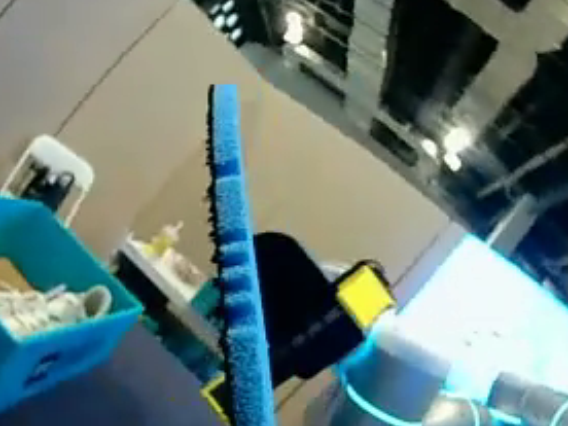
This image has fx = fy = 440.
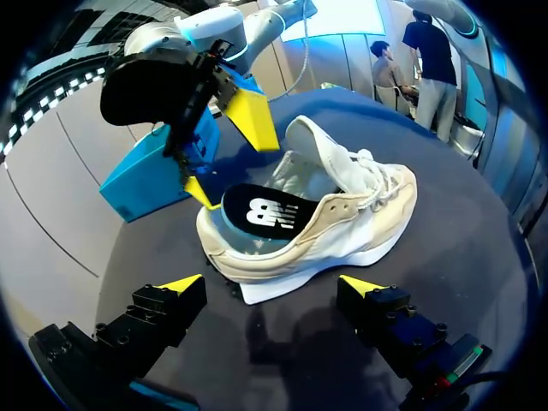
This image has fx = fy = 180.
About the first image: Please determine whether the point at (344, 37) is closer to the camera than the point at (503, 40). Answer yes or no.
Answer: No
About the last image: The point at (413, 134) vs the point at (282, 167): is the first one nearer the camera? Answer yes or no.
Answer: No
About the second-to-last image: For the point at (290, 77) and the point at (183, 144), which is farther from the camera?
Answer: The point at (290, 77)
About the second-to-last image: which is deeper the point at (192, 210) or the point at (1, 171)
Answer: The point at (192, 210)
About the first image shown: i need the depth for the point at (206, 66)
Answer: 2.63 m
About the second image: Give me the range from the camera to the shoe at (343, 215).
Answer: 0.14 m
